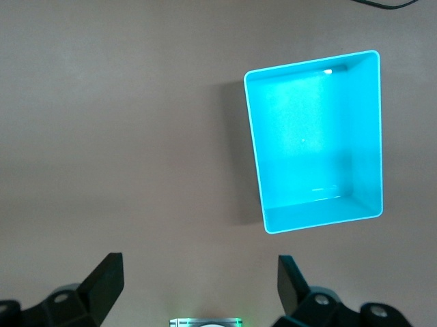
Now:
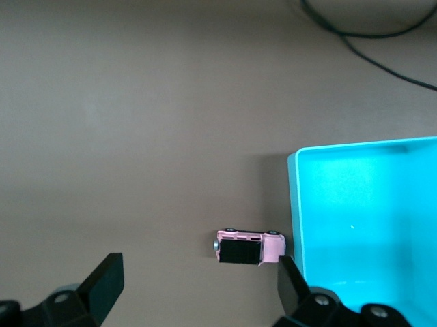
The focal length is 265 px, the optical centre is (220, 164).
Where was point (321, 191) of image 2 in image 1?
[275, 111]
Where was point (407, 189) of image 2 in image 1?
[346, 103]
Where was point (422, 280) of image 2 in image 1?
[356, 174]
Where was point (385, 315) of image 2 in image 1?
on the gripper
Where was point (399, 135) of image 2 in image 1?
[340, 55]
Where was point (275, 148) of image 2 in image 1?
[233, 77]
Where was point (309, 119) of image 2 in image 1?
[261, 48]
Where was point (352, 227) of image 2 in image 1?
[303, 140]
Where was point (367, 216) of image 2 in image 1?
[315, 129]
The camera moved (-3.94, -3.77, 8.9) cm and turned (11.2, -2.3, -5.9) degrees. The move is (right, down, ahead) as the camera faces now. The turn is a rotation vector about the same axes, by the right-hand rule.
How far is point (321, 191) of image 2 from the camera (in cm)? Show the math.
Match in image 1: (275, 111)
Lens distortion: small
With the camera's turn undone = (275, 111) rotated by (-11.2, 2.3, 5.9) degrees = (288, 170)
Shift in x = 288 - 321 = -33 px
Pixels from centre = 288 - 220 = 68 px
Depth = (focal length × move right - pixels from centre × move ahead) / shift = (265 × (-3.94) - 68 × 8.9) / (-33) = (-1044.1 - 605.2) / (-33) = -1649.3 / (-33) = 50.0 cm
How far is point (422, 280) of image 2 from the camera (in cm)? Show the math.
Match in image 1: (356, 174)
Lens distortion: small
With the camera's turn undone = (356, 174) rotated by (-11.2, 2.3, 5.9) degrees = (370, 243)
Shift in x = 370 - 422 = -52 px
Pixels from centre = 370 - 220 = 150 px
Depth = (focal length × move right - pixels from centre × move ahead) / shift = (265 × (-3.94) - 150 × 8.9) / (-52) = (-1044.1 - 1335) / (-52) = -2379.1 / (-52) = 45.8 cm
